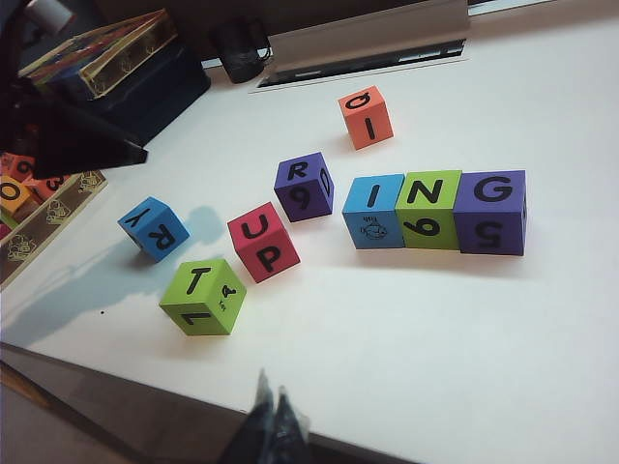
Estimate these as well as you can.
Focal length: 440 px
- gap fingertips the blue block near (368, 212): 0.31 m
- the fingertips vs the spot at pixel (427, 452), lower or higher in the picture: higher
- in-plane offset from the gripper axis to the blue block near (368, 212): 0.05 m right, then 0.11 m down
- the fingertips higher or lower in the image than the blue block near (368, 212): lower
